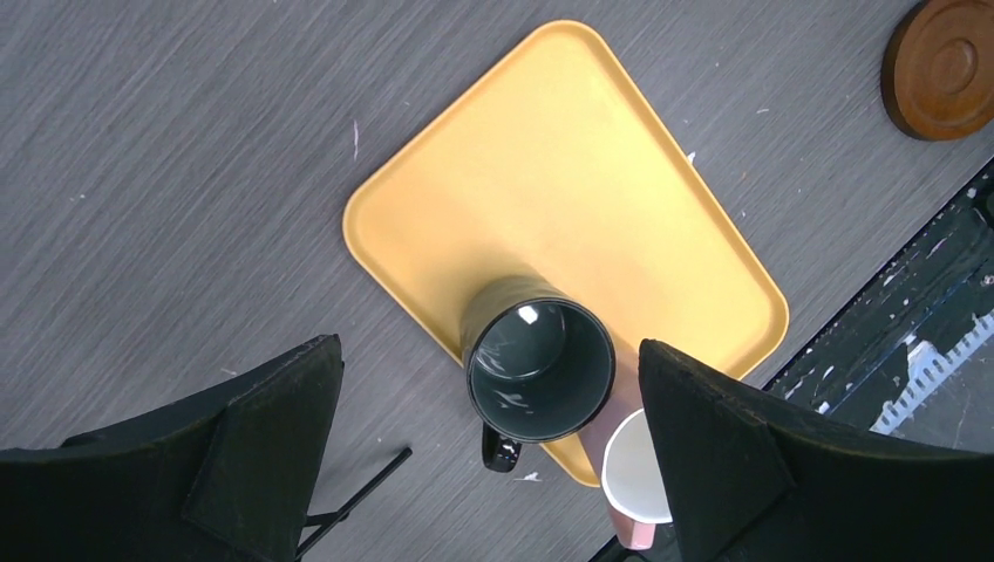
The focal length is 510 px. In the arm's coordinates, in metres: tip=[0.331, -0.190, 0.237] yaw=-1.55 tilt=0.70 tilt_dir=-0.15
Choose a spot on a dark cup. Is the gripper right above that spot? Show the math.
Dark cup: pixel (532, 338)
Where the gripper would land: (448, 254)
Gap right in the image ~ 0.061 m
Gap up in the image ~ -0.062 m
Image right, in the arm's axes = (cos(yaw), sin(yaw)) = (cos(-1.55), sin(-1.55)) = (0.021, -1.000)
Image up, in the arm's axes = (-sin(yaw), cos(yaw)) = (1.000, 0.021)
Move = gap right * image right + gap up * image up = 0.061 * (0.021, -1.000) + (-0.062) * (1.000, 0.021) = (-0.061, -0.062) m
Goal = tip + move = (0.331, -0.190) + (-0.061, -0.062) = (0.270, -0.252) m
Distance to move = sqrt((-0.061)**2 + (-0.062)**2) = 0.087 m
Lined up (within 0.02 m)? 0.087 >= 0.02, so no
